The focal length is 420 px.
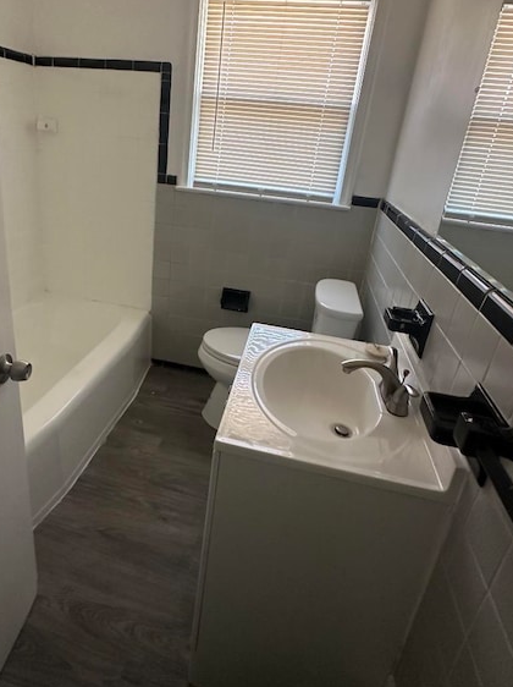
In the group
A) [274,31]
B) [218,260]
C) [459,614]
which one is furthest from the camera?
[218,260]

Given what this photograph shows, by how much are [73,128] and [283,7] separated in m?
1.19

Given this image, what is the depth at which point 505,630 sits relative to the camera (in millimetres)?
744

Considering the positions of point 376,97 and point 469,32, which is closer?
point 469,32

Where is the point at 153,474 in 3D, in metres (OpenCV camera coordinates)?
(-0.44, 0.53, 1.83)

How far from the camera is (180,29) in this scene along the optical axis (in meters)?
1.78

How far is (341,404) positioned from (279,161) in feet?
4.37

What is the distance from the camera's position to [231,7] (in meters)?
1.76

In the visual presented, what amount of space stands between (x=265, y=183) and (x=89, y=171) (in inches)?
37.7

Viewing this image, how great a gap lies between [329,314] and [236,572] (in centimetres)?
110

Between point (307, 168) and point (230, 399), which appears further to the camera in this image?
point (307, 168)

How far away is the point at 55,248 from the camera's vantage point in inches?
92.8

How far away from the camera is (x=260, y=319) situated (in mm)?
2372

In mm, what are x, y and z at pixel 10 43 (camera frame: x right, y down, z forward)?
(-1167, -1423, 1718)

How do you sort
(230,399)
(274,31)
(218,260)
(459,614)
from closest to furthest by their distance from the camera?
1. (459,614)
2. (230,399)
3. (274,31)
4. (218,260)

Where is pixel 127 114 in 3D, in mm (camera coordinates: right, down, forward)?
(-658, -1171, 1962)

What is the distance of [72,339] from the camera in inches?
91.7

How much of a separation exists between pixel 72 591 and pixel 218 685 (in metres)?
0.51

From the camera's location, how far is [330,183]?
2099 mm

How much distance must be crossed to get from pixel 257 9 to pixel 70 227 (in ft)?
4.86

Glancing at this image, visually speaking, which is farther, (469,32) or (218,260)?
(218,260)

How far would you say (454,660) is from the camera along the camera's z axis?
2.88 feet

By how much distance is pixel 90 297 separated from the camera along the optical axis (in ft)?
8.08
